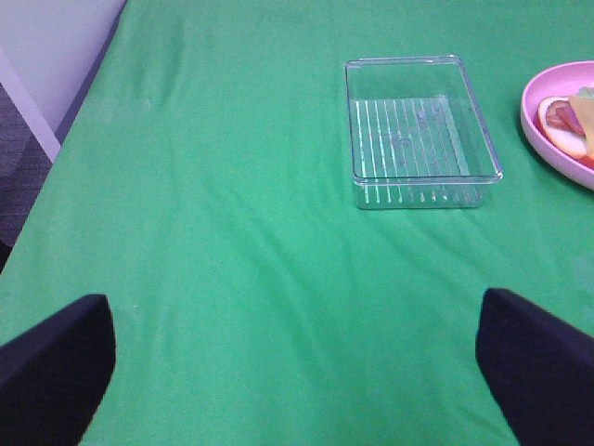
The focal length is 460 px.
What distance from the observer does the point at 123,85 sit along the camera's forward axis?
0.604 metres

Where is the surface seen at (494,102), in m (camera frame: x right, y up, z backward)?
(0.237, 0.119, -0.550)

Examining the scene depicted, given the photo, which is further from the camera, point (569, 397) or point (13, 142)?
point (13, 142)

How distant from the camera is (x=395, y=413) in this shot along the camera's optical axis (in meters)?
0.333

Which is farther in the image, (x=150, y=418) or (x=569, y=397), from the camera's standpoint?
(x=150, y=418)

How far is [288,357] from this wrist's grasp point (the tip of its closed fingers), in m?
0.257

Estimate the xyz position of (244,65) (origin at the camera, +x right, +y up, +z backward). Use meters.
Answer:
(-0.069, 0.186, -0.622)

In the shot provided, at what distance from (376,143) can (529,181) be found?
16.0 centimetres

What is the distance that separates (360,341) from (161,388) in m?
0.158

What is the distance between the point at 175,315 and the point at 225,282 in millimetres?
50

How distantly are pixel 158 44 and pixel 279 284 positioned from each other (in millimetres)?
439

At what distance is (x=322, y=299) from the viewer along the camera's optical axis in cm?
39.3

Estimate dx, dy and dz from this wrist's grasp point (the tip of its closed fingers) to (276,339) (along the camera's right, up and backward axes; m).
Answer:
(-0.015, -0.079, -0.251)

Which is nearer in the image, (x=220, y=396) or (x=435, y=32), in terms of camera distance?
(x=220, y=396)

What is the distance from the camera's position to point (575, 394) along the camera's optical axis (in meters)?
0.084

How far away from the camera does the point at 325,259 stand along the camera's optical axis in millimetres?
418

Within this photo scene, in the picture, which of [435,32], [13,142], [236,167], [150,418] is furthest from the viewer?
[13,142]

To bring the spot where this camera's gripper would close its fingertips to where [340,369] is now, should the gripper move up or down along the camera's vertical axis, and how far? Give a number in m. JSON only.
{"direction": "down", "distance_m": 0.097}

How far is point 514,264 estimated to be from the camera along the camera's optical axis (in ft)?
1.338

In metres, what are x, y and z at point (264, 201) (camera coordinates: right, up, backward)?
(-0.031, 0.002, -0.466)

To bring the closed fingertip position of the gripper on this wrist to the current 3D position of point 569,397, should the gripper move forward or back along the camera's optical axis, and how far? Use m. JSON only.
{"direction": "back", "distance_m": 0.035}

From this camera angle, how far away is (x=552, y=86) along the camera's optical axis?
539mm

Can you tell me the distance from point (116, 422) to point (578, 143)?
484 millimetres

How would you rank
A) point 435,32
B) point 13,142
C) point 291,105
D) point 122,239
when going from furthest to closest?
point 13,142, point 435,32, point 291,105, point 122,239

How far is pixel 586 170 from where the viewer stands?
0.427 m

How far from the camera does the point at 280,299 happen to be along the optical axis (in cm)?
39.4
